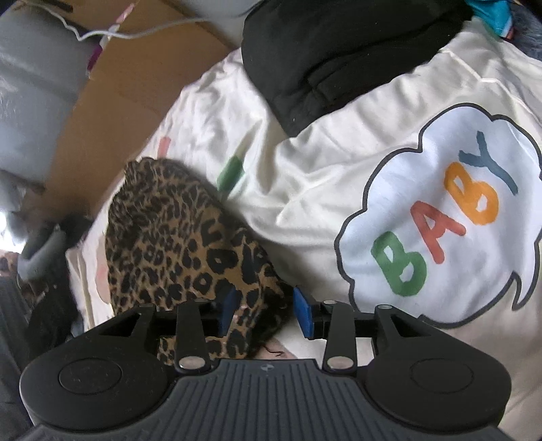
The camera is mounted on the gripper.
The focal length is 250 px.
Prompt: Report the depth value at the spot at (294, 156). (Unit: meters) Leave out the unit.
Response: 0.222

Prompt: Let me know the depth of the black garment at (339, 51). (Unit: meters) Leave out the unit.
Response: 0.176

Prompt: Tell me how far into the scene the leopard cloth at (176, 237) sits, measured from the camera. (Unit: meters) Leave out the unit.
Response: 0.280

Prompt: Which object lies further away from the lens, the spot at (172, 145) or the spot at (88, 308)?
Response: spot at (88, 308)

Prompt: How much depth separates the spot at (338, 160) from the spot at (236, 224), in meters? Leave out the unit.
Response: 0.030

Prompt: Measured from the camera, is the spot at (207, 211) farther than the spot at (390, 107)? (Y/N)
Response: Y.

